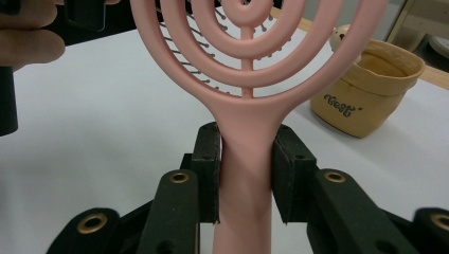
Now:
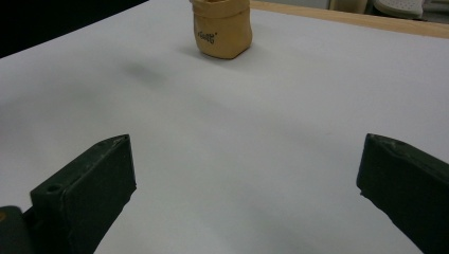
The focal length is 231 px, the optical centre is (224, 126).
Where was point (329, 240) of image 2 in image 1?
out of view
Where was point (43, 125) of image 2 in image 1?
[112, 189]
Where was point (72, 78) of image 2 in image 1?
[142, 109]
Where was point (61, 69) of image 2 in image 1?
[127, 88]
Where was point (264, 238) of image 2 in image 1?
out of view
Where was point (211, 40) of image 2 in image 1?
[346, 112]
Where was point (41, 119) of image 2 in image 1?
[108, 175]
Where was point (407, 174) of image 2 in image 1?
on the gripper
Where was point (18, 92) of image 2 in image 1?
[74, 114]
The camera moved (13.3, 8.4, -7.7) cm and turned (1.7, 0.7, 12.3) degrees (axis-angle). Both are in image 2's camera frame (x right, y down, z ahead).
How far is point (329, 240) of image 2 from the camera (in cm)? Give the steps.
Same point in image 1: out of view, so can't triangulate
Estimated depth ≈ 14.3 cm
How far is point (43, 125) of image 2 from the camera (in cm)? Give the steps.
Same point in image 1: (112, 189)
Lens distortion: small
Corrected for the turn = (112, 189) rotated by (-1.7, -0.7, -12.3) degrees = (124, 220)
Disparity in y = 220 - 125 = 95 px
Pixels from centre = 220 - 126 = 94 px
Depth = (focal length * move down - pixels from centre * move ahead) / disparity = (231 * 8.4 - 94 * (-7.7)) / 95 = (1940.4 - (-723.8)) / 95 = 2664.2 / 95 = 28.0 cm
